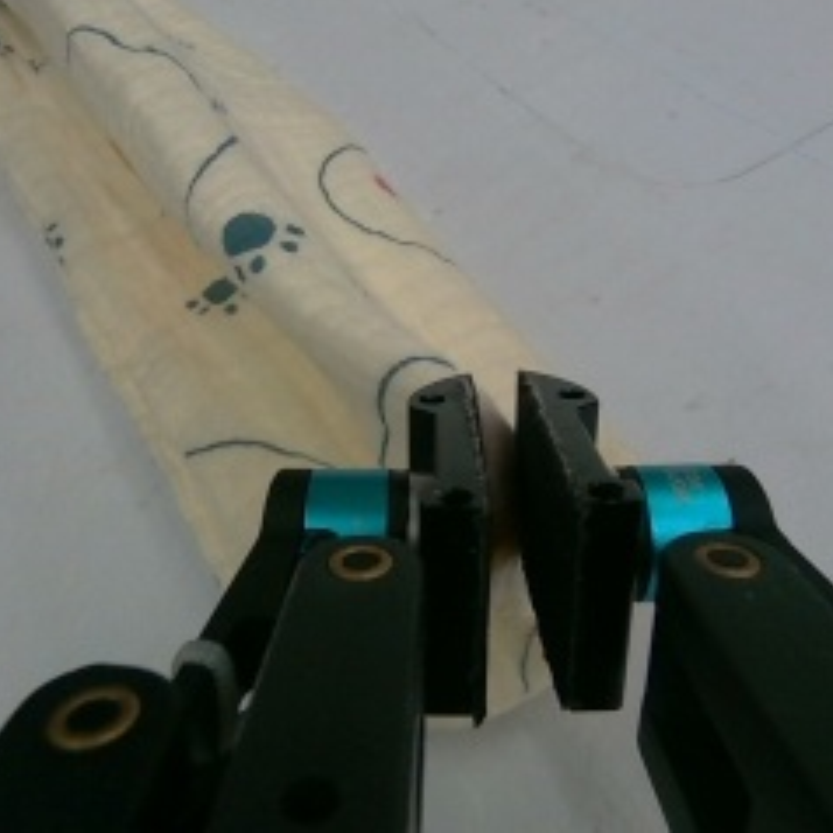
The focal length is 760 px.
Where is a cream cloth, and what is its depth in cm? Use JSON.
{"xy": [278, 306], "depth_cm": 15.6}
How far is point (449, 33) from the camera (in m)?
0.241
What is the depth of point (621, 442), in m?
0.155
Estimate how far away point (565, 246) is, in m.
0.186
